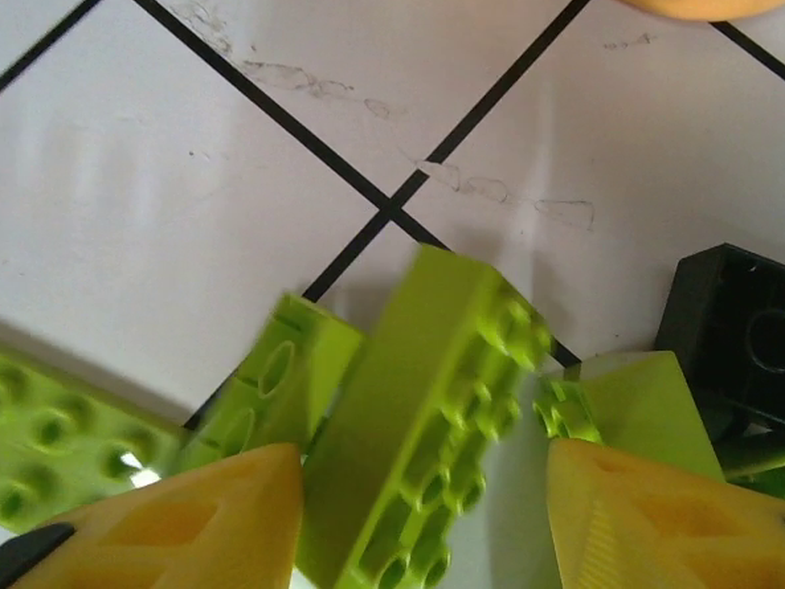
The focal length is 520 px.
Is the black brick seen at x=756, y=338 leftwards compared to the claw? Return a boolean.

false

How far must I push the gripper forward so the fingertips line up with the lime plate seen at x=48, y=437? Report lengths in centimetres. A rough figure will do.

2 centimetres

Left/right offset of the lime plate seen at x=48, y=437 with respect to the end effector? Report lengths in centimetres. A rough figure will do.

8 centimetres left

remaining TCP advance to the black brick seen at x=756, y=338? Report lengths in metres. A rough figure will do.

0.02 metres

